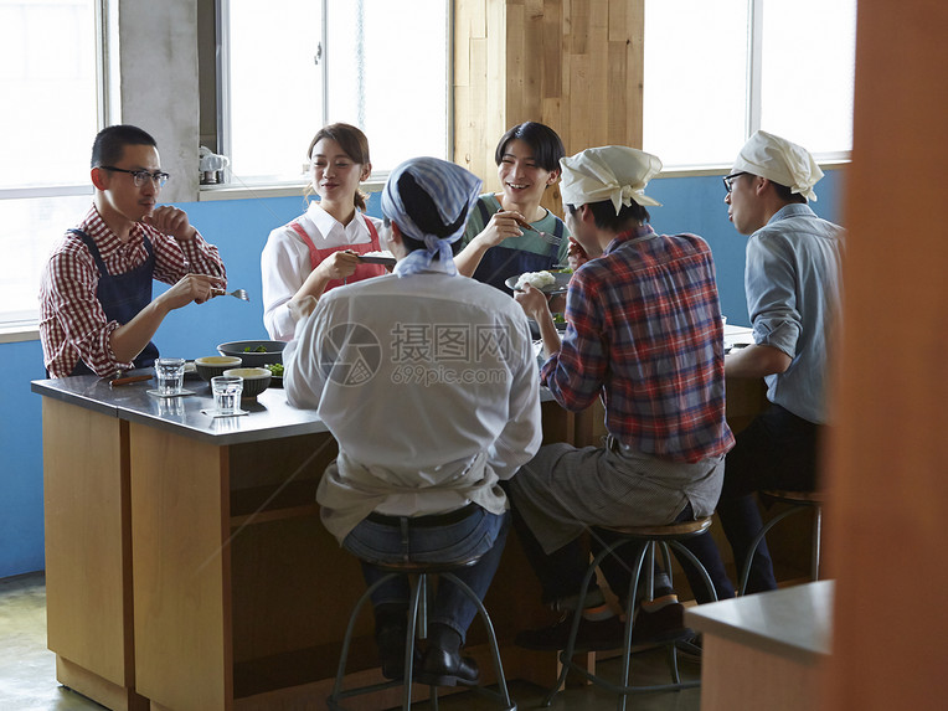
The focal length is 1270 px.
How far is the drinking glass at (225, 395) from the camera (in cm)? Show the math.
Edges: (227, 375), (227, 415)
Real size ≈ 9.0 cm
Size in the image = 415 - 375 = 40 px
Depth = focal length · real size / size in the image = 1270 · 9.0 / 40 = 285.8 cm
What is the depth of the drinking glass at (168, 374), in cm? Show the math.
Edges: (169, 358), (169, 396)
Real size ≈ 9.1 cm
Size in the image = 396 - 358 = 38 px
Depth = focal length · real size / size in the image = 1270 · 9.1 / 38 = 304.1 cm
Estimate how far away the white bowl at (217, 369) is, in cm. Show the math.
Edges: (200, 378), (239, 358)
Real size ≈ 10.7 cm
Size in the image = √((239 - 200)² + (378 - 358)²) = 44 px
Depth = focal length · real size / size in the image = 1270 · 10.7 / 44 = 308.8 cm
